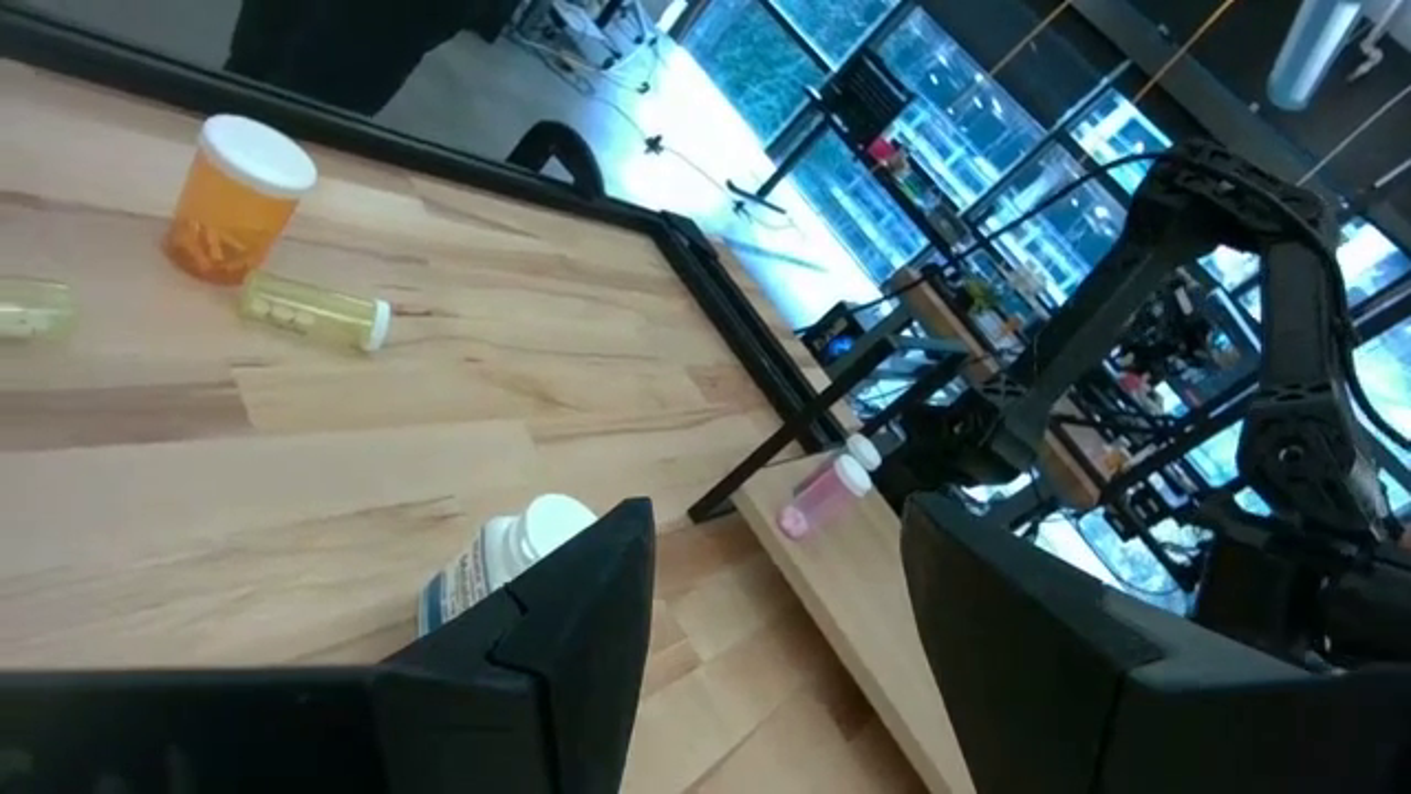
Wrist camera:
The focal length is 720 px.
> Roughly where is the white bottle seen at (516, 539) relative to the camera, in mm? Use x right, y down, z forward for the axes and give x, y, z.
(-72, 49, 261)
